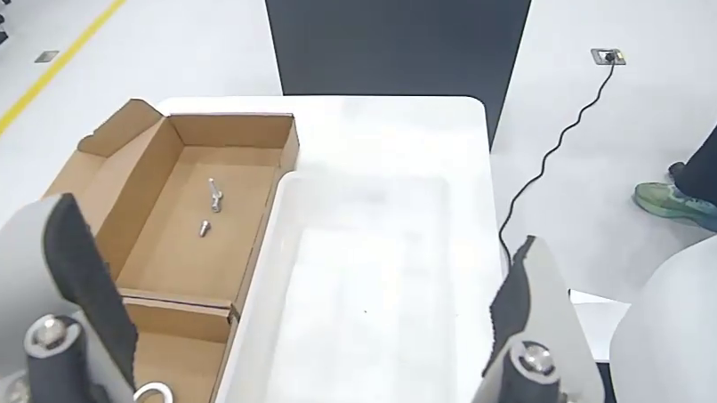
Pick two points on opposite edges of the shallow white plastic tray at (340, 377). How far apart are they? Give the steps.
True size ≈ 23.5 cm
Edges: (238, 325), (453, 331)
Size in pixels = √((453 - 238)² + (331 - 325)²) = 215 px
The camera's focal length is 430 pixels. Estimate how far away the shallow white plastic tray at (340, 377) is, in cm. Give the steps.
Distance = focal length · true size / size in pixels = 430 · 23.5 / 215 = 47.0 cm
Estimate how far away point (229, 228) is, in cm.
60.1
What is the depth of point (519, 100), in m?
1.733
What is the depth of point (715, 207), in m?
1.183
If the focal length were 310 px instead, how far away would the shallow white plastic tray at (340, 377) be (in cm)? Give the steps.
Distance = focal length · true size / size in pixels = 310 · 23.5 / 215 = 33.9 cm
